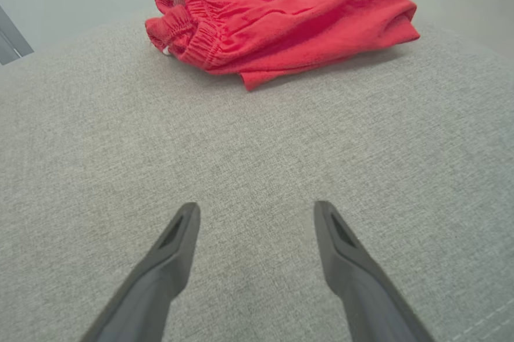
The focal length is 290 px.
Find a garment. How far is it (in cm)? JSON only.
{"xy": [262, 29], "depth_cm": 19.1}
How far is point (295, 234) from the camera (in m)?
0.15
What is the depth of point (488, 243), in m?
0.14
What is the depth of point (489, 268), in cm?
13.0
